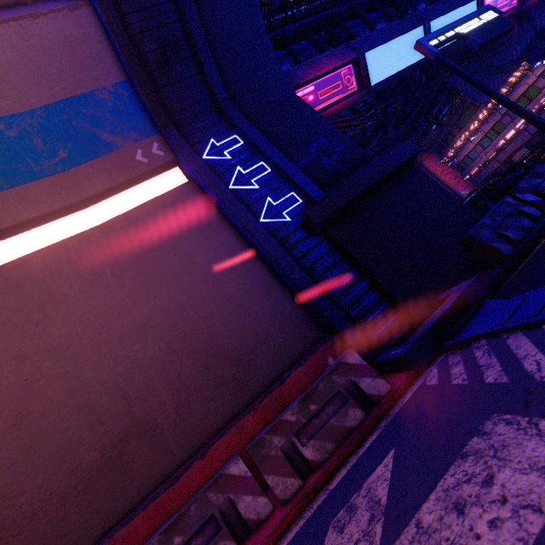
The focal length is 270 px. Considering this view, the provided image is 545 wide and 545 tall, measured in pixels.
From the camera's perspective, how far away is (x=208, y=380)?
6312 millimetres

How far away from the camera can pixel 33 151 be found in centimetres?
721

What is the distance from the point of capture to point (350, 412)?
176 inches

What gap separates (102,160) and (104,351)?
213 inches

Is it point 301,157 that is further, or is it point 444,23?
point 444,23

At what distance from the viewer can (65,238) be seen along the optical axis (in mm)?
7672

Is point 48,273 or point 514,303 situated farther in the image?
point 48,273

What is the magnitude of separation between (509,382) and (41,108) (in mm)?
10872

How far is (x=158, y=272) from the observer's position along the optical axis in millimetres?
7281

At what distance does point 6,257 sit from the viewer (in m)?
7.08

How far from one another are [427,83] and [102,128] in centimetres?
2249

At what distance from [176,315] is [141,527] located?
3.93m

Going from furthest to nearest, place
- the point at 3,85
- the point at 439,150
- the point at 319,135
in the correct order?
the point at 439,150 → the point at 319,135 → the point at 3,85

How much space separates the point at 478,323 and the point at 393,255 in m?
2.92

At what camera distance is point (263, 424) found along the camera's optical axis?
219 inches

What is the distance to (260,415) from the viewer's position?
5605mm

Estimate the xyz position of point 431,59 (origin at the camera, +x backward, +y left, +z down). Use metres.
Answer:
(-10.52, -6.13, -8.24)

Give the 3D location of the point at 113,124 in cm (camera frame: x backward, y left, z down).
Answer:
(-799, 466, -433)

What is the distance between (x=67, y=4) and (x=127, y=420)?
31.9ft

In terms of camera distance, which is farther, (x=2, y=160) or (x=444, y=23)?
(x=444, y=23)

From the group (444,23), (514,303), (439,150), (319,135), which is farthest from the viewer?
(439,150)

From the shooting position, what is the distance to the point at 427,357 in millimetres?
4773

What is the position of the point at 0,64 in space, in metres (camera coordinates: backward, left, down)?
(-6.29, 6.28, -4.81)
